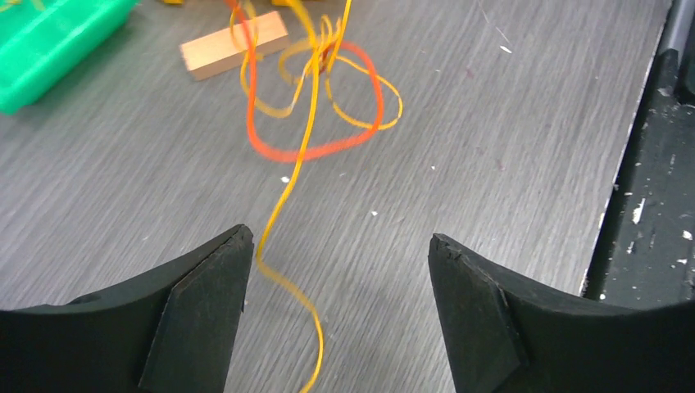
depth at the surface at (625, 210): 0.22m
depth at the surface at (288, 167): 0.24m
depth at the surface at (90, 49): 0.25m
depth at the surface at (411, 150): 0.24m
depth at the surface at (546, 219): 0.22m
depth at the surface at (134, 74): 0.27m
